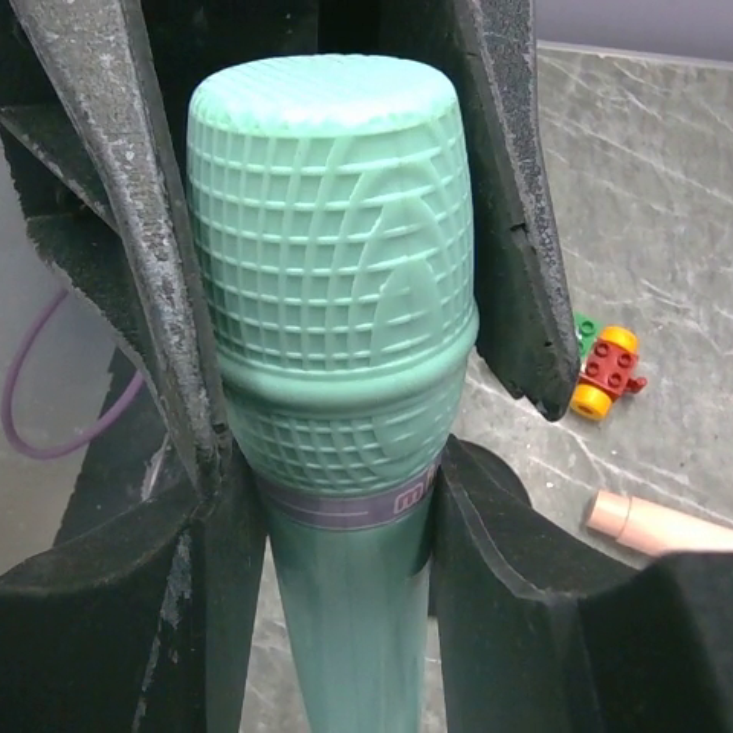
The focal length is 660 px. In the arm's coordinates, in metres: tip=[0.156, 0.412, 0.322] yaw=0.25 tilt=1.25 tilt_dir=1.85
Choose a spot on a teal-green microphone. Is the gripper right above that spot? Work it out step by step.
Teal-green microphone: pixel (327, 168)
Where the gripper would land: (348, 446)
Offset right in the picture ≈ 0.007 m (as if seen from straight overhead; perspective puts the point's pixel left of the landing spot)
Offset up in the picture ≈ 0.012 m
Picture right, in the arm's axes = (cos(yaw), sin(yaw)) = (cos(0.25), sin(0.25)) = (0.969, 0.247)
Picture up, in the arm's axes = (-sin(yaw), cos(yaw)) = (-0.247, 0.969)
Move = offset right × picture right + offset up × picture up = 0.007 × (0.969, 0.247) + 0.012 × (-0.247, 0.969) = (0.004, 0.013) m
Target = tip + move = (0.156, 0.412) + (0.004, 0.013) = (0.160, 0.425) m
Length of the move = √(0.004² + 0.013²) = 0.014 m
Lined up (within 0.02 m)? 0.014 < 0.02, so yes
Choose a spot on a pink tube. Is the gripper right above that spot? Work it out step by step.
Pink tube: pixel (646, 527)
Where the gripper would land: (348, 446)
Offset right in the picture ≈ 0.152 m
Offset up in the picture ≈ 0.021 m (as if seen from straight overhead; perspective puts the point's pixel below the landing spot)
Picture right, in the arm's axes = (cos(yaw), sin(yaw)) = (cos(0.25), sin(0.25)) = (0.969, 0.247)
Picture up, in the arm's axes = (-sin(yaw), cos(yaw)) = (-0.247, 0.969)
Move = offset right × picture right + offset up × picture up = 0.152 × (0.969, 0.247) + 0.021 × (-0.247, 0.969) = (0.142, 0.058) m
Target = tip + move = (0.156, 0.412) + (0.142, 0.058) = (0.298, 0.470) m
Length of the move = √(0.142² + 0.058²) = 0.153 m
Lined up (within 0.02 m)? 0.153 ≥ 0.02, so no
